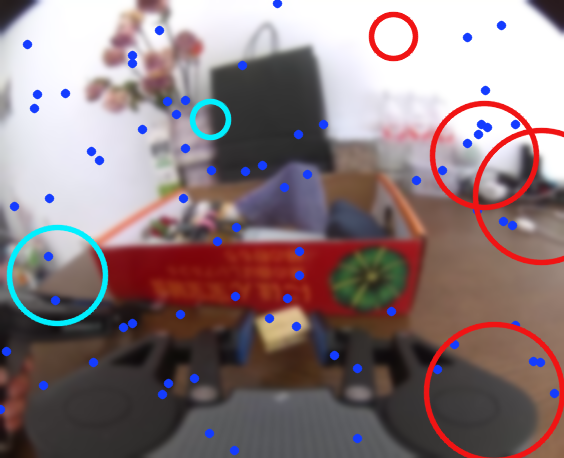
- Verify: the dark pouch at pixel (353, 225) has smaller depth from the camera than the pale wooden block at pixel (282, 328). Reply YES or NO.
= NO
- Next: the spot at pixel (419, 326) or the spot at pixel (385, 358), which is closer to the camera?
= spot at pixel (385, 358)
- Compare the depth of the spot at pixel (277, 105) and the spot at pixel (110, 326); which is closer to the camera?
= spot at pixel (110, 326)
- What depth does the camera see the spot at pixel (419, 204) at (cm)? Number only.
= 43.3
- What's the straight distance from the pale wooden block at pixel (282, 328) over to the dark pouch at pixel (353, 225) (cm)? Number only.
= 11.9
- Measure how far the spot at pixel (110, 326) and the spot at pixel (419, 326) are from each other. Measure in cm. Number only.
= 23.7
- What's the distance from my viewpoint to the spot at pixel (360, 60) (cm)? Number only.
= 48.8
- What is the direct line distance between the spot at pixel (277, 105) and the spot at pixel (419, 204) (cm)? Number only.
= 35.5
